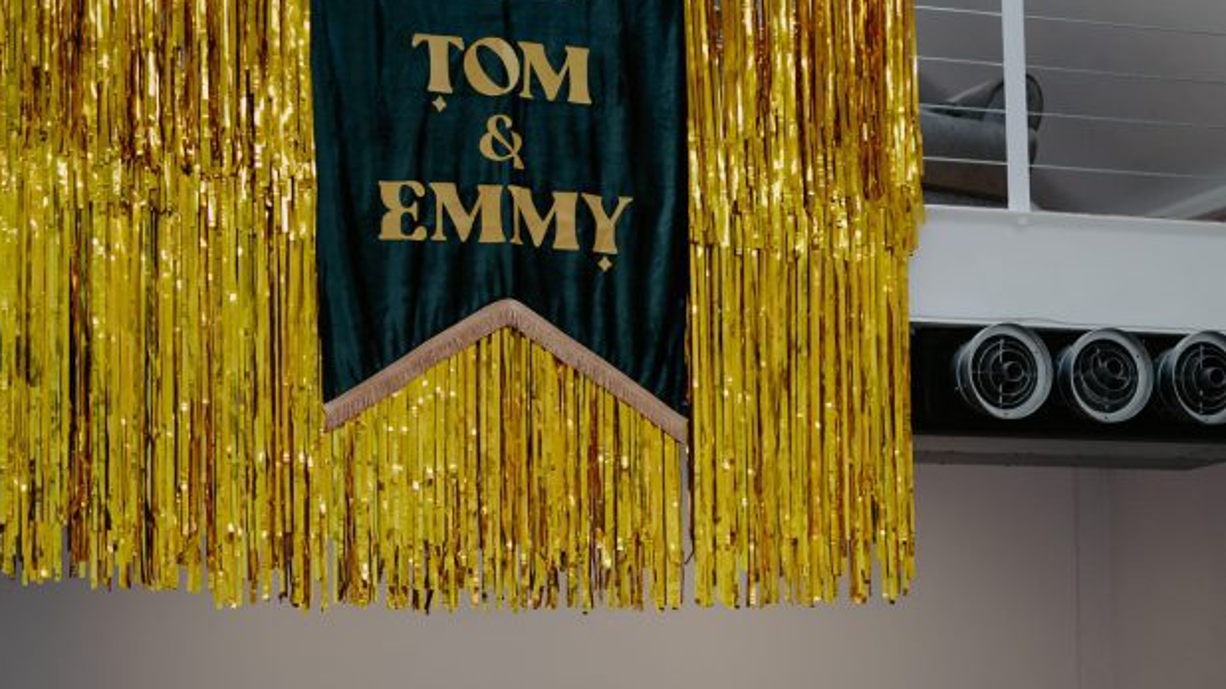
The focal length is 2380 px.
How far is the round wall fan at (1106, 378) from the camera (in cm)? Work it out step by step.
Edges: (1106, 330), (1106, 426)
Real span ~ 23.4 cm
Span in the image = 426 - 330 = 96 px
Distance = focal length * real span / span in the image = 2380 * 23.4 / 96 = 580.1 cm
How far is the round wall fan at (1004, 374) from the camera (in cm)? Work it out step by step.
Edges: (954, 374), (1054, 374)
Real span ~ 24.7 cm
Span in the image = 1054 - 954 = 100 px
Distance = focal length * real span / span in the image = 2380 * 24.7 / 100 = 587.9 cm
